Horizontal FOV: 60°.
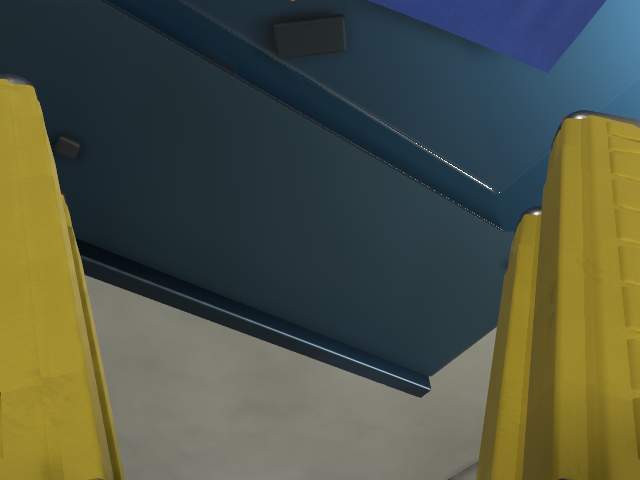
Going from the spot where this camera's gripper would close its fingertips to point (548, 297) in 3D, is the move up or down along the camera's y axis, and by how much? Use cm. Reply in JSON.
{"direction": "down", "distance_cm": 2.9}

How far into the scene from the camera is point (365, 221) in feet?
1.818

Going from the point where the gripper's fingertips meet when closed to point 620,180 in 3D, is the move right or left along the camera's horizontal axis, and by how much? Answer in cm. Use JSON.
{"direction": "right", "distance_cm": 6.4}

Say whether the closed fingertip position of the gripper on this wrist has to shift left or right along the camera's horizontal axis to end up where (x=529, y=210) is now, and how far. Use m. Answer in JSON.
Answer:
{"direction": "right", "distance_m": 0.063}

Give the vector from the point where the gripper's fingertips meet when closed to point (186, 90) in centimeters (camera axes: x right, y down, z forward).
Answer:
(-10.5, -10.3, 30.6)

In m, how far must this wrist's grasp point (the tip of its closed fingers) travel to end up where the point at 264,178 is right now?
0.373

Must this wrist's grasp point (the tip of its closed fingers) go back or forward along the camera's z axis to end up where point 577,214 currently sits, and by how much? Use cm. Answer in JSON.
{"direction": "back", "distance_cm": 4.1}

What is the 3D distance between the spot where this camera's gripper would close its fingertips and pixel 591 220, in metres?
0.071

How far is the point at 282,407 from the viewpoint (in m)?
2.296

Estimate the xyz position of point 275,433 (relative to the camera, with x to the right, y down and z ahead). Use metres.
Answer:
(-0.195, 0.848, 2.431)

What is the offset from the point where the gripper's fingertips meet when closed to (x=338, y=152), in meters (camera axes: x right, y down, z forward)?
(0.021, -0.060, 0.353)

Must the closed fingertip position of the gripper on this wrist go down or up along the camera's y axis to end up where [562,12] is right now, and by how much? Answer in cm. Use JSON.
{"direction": "up", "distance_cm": 14.3}

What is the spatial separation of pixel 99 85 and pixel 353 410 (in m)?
2.098

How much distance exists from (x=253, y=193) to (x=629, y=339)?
46.1 cm

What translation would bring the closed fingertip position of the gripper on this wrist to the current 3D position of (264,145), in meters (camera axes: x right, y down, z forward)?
(-0.045, -0.064, 0.344)

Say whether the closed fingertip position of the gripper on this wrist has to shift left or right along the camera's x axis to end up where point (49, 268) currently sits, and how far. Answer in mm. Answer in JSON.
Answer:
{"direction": "left", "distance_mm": 36}

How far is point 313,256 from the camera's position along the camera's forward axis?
582mm

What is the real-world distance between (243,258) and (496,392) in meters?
0.480

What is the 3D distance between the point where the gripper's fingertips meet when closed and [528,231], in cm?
6.2

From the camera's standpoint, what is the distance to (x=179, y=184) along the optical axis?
51.3 cm
